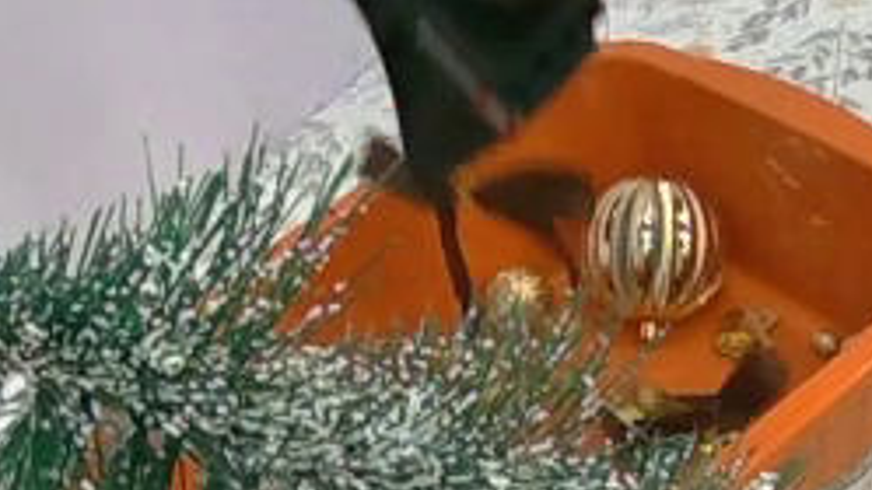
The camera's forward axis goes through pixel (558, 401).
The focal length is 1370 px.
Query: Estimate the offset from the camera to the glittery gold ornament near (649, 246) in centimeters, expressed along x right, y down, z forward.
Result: (4.5, -7.6, 66.9)
